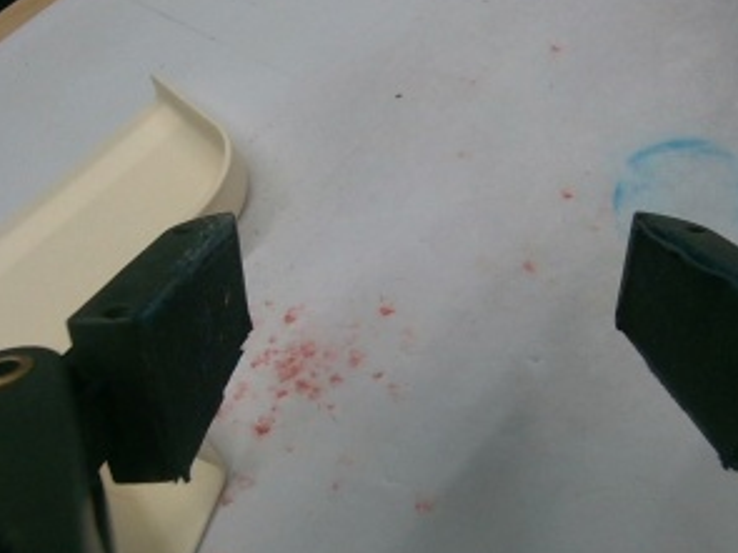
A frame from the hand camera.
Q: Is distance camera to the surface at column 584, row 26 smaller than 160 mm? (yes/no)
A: no
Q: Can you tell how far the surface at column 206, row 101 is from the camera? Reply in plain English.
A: The depth of the surface at column 206, row 101 is 258 mm.
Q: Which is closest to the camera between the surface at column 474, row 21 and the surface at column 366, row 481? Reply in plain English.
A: In this photo, of the surface at column 474, row 21 and the surface at column 366, row 481, the one closer to the camera is the surface at column 366, row 481.
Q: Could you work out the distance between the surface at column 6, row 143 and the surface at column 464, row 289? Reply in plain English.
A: Measured point to point, the surface at column 6, row 143 and the surface at column 464, row 289 are 258 mm apart.
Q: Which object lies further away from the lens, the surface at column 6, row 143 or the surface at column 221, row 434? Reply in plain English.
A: Ranking the surface at column 6, row 143 and the surface at column 221, row 434 by depth, the farther comes out as the surface at column 6, row 143.
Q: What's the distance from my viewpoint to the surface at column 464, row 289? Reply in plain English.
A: In this image, the depth of the surface at column 464, row 289 is roughly 166 mm.
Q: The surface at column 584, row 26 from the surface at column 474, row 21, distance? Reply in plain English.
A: The 3D distance between the surface at column 584, row 26 and the surface at column 474, row 21 comes to 46 mm.
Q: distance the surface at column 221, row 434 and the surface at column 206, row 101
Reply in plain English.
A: A string stretched from the surface at column 221, row 434 to the surface at column 206, row 101 would measure 161 mm.
